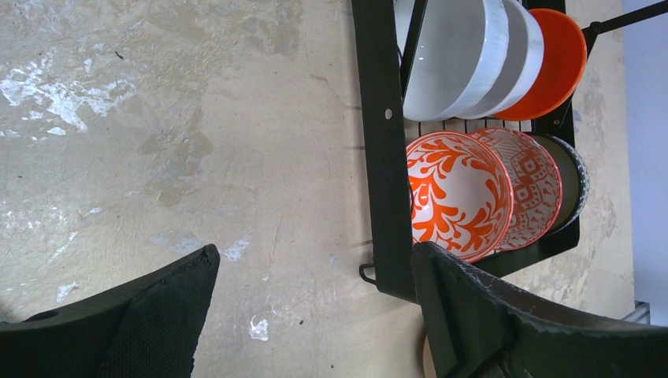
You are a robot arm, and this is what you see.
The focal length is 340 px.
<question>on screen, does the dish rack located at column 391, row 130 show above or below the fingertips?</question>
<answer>Above.</answer>
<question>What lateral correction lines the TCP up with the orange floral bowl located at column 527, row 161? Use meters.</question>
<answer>0.186 m to the right.</answer>
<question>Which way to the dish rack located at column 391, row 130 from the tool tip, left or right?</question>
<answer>Right.</answer>
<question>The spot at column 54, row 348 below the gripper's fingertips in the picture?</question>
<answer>Yes.</answer>
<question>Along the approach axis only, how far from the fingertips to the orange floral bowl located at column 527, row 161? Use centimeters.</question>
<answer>Roughly 15.4 cm.</answer>
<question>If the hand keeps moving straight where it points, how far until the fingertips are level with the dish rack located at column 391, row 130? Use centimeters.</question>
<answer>Roughly 13.4 cm.</answer>
